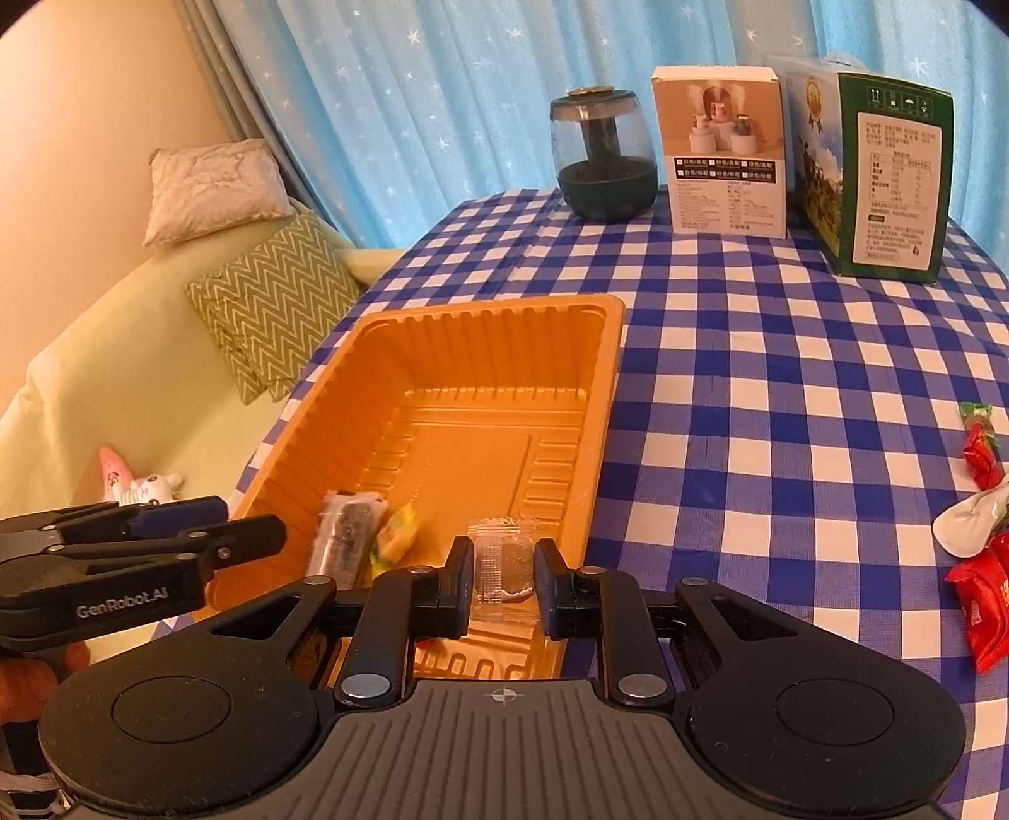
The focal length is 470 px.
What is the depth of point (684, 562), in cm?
23.7
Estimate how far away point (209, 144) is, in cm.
111.7
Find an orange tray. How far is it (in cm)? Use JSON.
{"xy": [492, 310], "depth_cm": 33.3}
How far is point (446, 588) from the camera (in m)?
0.10
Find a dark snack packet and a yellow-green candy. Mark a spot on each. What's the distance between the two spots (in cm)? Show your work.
Dark snack packet: at (344, 537), depth ≈ 28.1 cm
Yellow-green candy: at (398, 537), depth ≈ 27.8 cm
Difference in the image plane ≈ 3.6 cm
Depth difference = 28.1 - 27.8 = 0.3 cm
Straight-line distance = √(difference in the image plane² + depth difference²) = √(3.6² + 0.3²) = 3.6 cm
